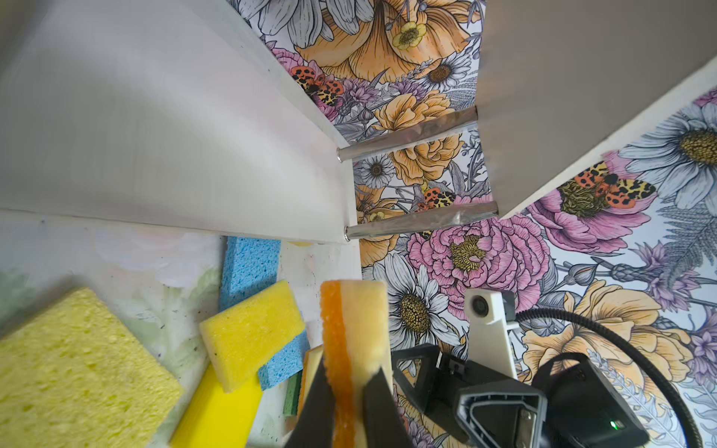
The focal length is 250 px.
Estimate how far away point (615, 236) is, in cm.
60.9
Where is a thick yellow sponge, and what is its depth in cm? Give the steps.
Location: (245, 335)
Edges: (210, 360), (299, 313)
Apparent span = √((299 − 210)² + (360 − 313)²) = 101 px
Real span ≈ 11.2 cm
Depth = focal length × real span / apparent span = 250 × 11.2 / 101 = 27.7 cm
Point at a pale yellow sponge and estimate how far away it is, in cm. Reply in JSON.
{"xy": [88, 391], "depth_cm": 17.2}
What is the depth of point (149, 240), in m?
0.235
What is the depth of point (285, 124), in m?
0.361
